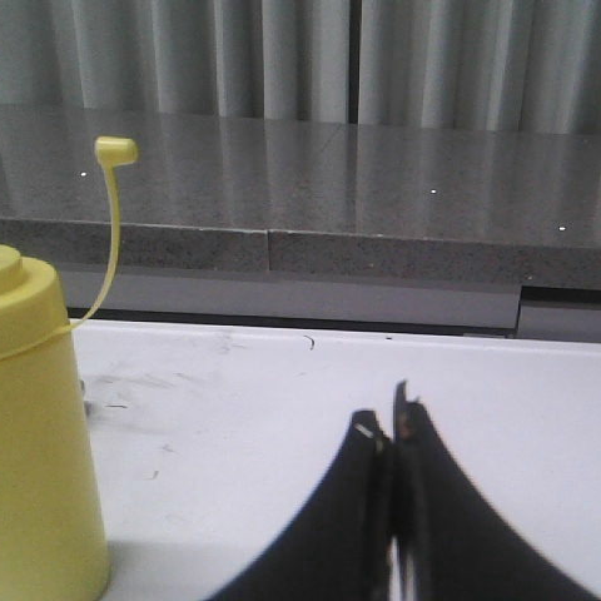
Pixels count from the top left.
The Euclidean distance from the gripper fingertips to the bottle at x=33, y=438 is 19 cm.
